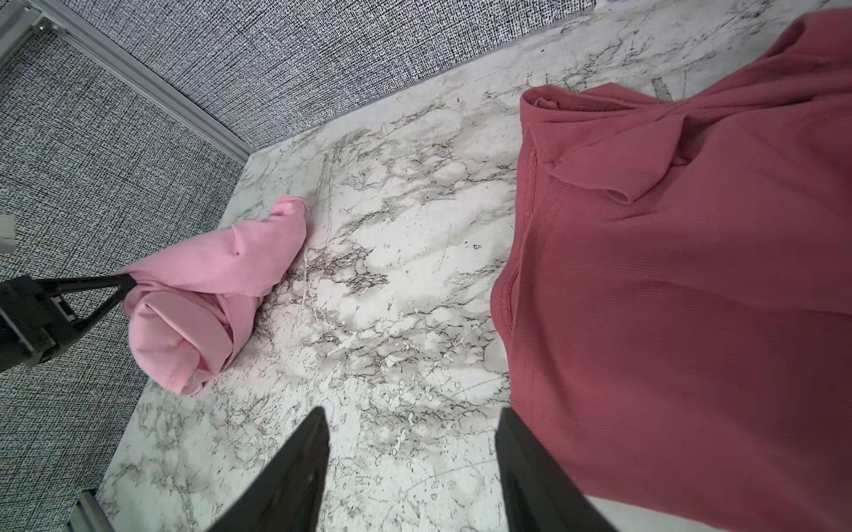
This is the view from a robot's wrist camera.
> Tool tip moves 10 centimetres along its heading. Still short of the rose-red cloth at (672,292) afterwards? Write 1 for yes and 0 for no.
0
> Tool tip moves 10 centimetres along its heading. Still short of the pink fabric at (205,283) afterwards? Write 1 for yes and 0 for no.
1
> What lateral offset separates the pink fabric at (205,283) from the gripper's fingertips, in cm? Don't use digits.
twenty-eight centimetres to the left
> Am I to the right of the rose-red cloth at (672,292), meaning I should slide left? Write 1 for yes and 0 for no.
0
